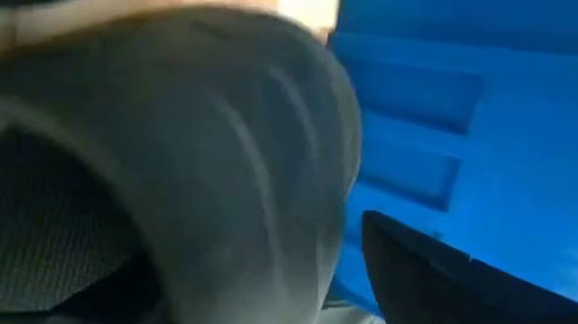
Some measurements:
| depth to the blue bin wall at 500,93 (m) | 0.138 |
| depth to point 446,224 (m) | 0.162 |
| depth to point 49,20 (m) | 0.083 |
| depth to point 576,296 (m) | 0.139 |
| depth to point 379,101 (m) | 0.169 |
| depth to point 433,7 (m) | 0.147 |
